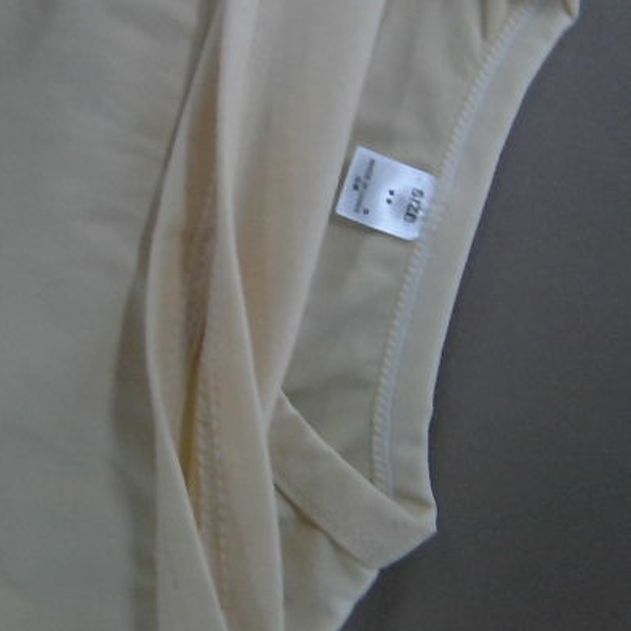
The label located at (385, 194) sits 21.5 cm from the camera.
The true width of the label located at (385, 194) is 2.6 cm.
